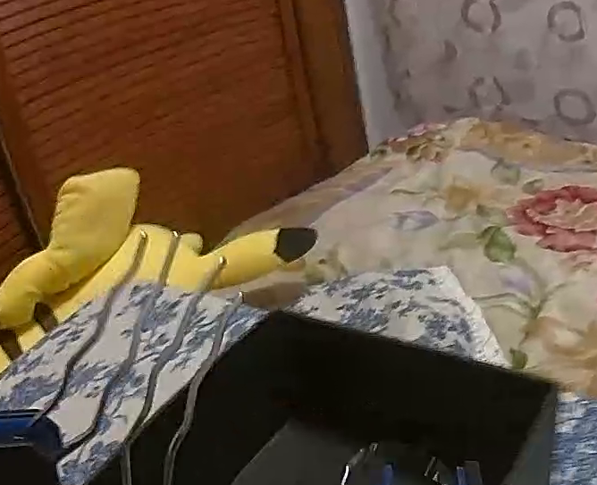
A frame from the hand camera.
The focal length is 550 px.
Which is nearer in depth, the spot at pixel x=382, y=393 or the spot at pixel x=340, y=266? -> The spot at pixel x=382, y=393.
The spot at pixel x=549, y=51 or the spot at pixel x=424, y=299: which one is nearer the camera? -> The spot at pixel x=424, y=299.
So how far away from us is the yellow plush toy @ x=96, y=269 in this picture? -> About 68.0 centimeters.
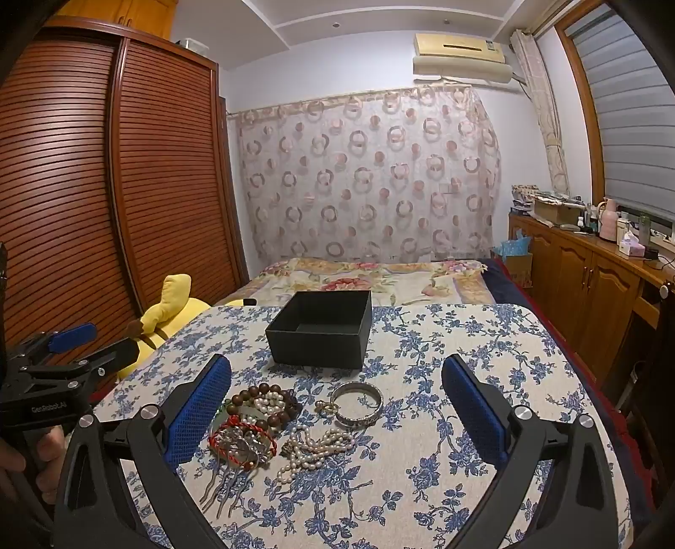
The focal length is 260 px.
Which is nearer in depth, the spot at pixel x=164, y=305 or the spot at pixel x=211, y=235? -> The spot at pixel x=164, y=305.
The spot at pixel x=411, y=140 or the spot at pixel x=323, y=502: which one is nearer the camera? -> The spot at pixel x=323, y=502.
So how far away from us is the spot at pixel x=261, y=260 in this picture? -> About 250.3 centimeters.
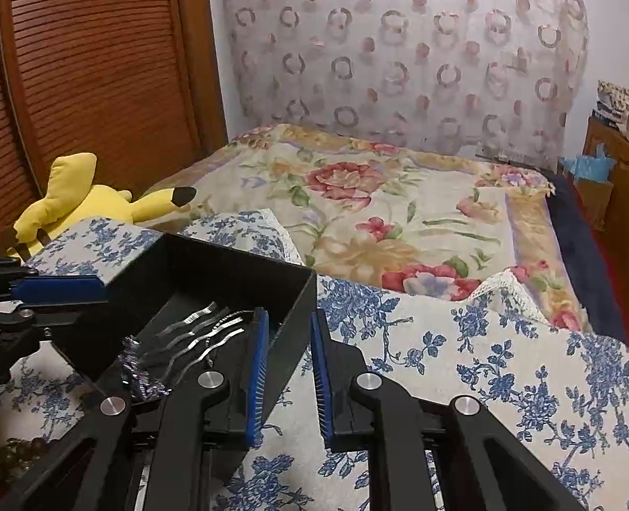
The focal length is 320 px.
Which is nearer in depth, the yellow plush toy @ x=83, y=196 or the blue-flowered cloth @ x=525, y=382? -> The blue-flowered cloth.
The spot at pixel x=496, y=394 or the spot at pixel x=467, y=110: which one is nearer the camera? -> The spot at pixel x=496, y=394.
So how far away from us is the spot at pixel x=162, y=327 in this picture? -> About 22.6 centimeters.
